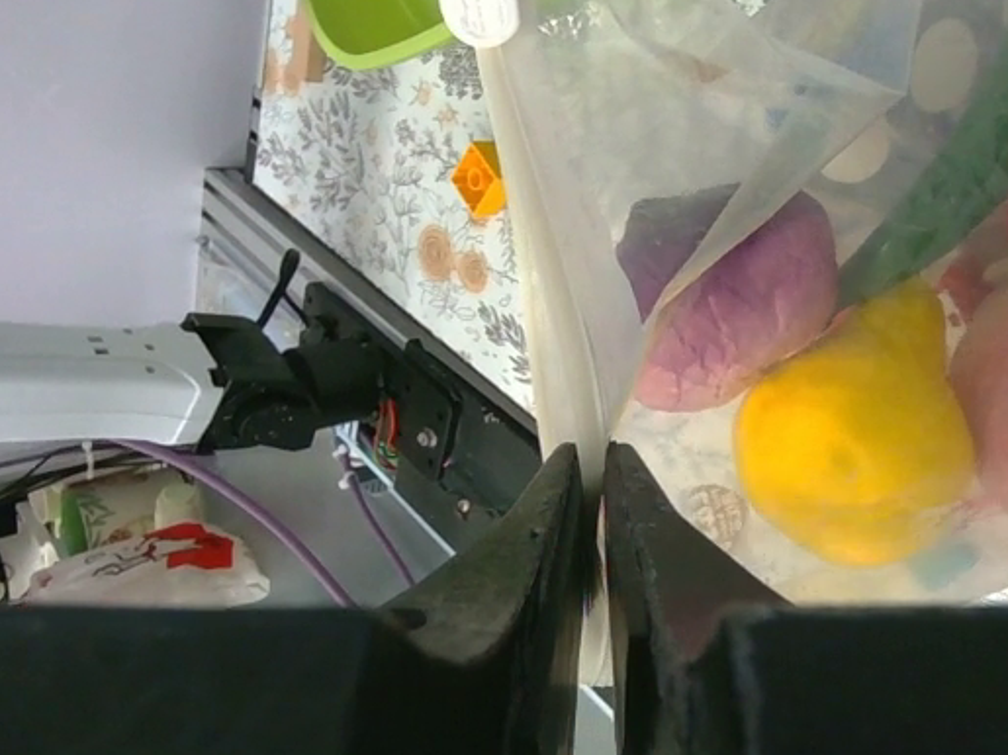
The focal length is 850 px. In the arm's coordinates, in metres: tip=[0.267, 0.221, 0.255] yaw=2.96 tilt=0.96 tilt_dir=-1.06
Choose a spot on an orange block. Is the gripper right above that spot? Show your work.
Orange block: at (478, 180)
Spot straight below the gripper: (887, 355)
Gap right in the picture ≈ -0.305 m
Gap up in the picture ≈ 0.050 m
Picture right, in the arm's axes = (cos(yaw), sin(yaw)) = (cos(2.96), sin(2.96)) = (-0.984, 0.181)
Picture up, in the arm's axes = (-sin(yaw), cos(yaw)) = (-0.181, -0.984)
Move = gap right * picture right + gap up * picture up = -0.305 * (-0.984, 0.181) + 0.050 * (-0.181, -0.984) = (0.291, -0.104) m
New position = tip + move = (0.267, 0.221) + (0.291, -0.104) = (0.558, 0.117) m
Distance to move = sqrt(0.291^2 + (-0.104)^2) = 0.309 m
Lined up (within 0.02 m)? 0.309 >= 0.02, so no
